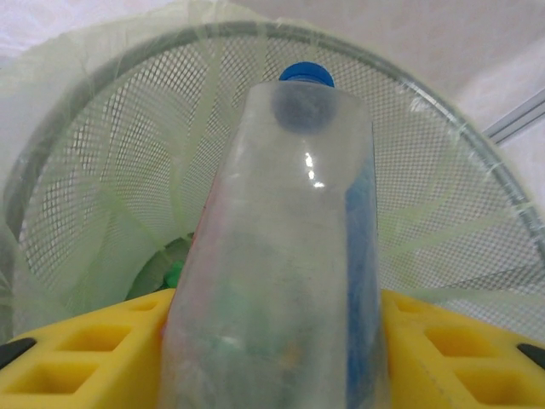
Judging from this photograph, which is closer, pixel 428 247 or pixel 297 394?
pixel 297 394

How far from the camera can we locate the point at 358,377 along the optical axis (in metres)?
0.069

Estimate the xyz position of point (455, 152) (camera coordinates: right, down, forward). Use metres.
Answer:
(0.120, -0.033, 0.216)

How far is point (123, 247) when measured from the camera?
0.811 feet

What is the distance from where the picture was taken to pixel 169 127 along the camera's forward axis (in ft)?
0.630

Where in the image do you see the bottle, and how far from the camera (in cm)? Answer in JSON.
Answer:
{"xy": [289, 256], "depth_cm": 7.6}

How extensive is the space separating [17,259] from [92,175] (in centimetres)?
5.4

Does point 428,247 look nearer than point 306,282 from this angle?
No

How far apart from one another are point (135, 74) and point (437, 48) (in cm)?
47.5

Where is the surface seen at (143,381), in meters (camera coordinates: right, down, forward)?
(-0.026, 0.036, 0.066)

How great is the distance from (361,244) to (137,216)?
0.652 feet

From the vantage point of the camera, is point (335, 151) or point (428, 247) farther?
point (428, 247)

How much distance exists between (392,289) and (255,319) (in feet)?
0.811

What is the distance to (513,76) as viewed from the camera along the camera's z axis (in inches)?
21.77

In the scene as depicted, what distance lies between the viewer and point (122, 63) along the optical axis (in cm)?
14.0

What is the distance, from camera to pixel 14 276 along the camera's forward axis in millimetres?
101

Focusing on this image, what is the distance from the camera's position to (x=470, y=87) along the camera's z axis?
56.5 cm

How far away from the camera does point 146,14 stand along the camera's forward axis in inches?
5.79
